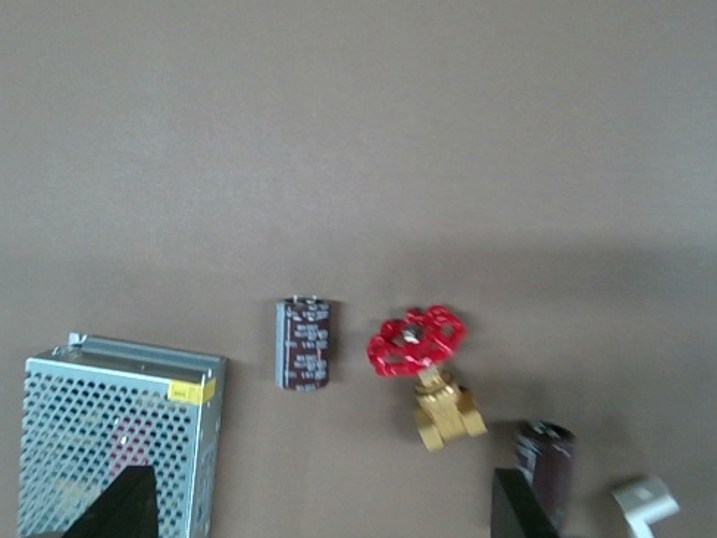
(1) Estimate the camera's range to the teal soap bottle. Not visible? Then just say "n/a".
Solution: n/a
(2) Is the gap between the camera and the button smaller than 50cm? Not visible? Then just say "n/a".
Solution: n/a
(3) Locate the brass valve with one point. Not visible? Then just say "n/a".
Solution: (450, 410)
(4) how far between pixel (28, 385) and pixel (635, 18)
Solution: 37.6cm
